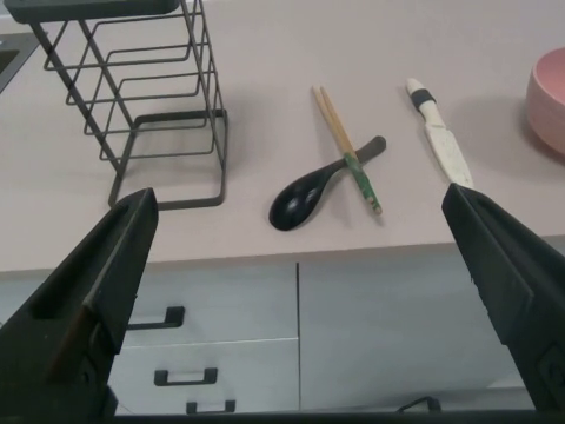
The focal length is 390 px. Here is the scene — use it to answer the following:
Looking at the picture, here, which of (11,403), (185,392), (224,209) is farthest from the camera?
(185,392)

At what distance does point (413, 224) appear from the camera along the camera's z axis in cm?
35.0

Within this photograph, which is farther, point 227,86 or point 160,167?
point 227,86

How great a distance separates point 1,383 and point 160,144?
389 millimetres

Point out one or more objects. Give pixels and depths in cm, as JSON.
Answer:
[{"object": "spoon", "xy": [304, 197], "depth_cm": 34.3}]

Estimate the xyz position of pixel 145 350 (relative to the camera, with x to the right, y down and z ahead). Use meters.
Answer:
(-0.194, 0.194, 0.531)

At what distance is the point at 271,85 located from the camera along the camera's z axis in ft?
1.68

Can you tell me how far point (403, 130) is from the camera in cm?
44.5

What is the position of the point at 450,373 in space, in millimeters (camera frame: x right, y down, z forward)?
(322, 312, 738)

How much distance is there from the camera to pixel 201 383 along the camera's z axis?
622 millimetres

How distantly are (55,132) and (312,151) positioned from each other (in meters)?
0.31

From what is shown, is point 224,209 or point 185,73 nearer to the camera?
point 224,209

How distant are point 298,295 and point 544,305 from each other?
0.35m

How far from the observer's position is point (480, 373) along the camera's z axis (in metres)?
0.76

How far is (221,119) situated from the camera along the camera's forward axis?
45.7 cm

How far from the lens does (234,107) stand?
1.573ft

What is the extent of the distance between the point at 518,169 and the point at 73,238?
1.458 feet

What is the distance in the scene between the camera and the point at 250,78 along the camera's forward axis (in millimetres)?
528
